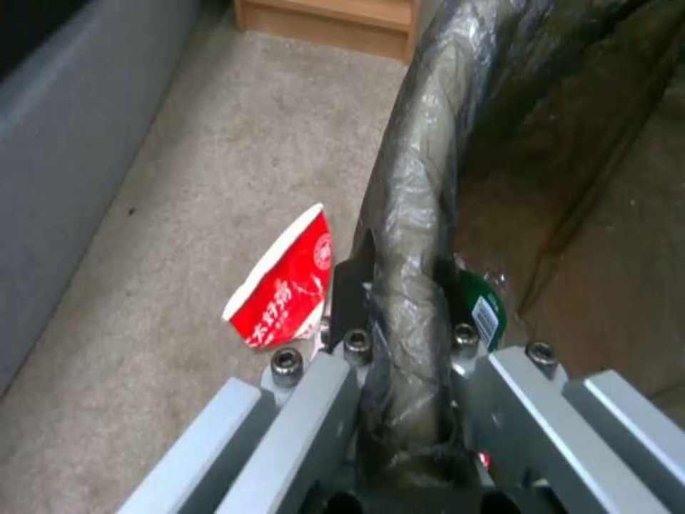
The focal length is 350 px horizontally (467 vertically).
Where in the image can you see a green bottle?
(484,308)

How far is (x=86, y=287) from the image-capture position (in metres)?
0.482

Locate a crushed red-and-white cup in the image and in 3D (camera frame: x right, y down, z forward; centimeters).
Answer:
[284, 289], at (-7.5, 2.7, 45.3)

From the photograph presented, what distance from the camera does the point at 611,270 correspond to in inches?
9.17

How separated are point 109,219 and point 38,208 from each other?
0.439 feet

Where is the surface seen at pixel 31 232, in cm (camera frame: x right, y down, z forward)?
(-35.9, -2.5, 40.0)

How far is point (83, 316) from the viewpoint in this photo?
0.461 metres

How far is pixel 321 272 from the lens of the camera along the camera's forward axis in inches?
18.98

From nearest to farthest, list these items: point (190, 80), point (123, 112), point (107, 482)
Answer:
point (107, 482)
point (123, 112)
point (190, 80)

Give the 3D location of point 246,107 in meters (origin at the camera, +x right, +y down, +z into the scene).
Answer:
(-0.187, -0.224, 0.681)

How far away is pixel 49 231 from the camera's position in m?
0.427

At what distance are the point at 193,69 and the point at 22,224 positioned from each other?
0.428 m

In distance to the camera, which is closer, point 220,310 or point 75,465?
point 75,465

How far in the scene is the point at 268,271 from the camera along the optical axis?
428 millimetres

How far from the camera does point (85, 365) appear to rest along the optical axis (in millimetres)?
431

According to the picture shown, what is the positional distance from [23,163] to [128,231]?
16.0 cm

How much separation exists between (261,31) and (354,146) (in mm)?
348

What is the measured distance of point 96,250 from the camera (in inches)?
20.06
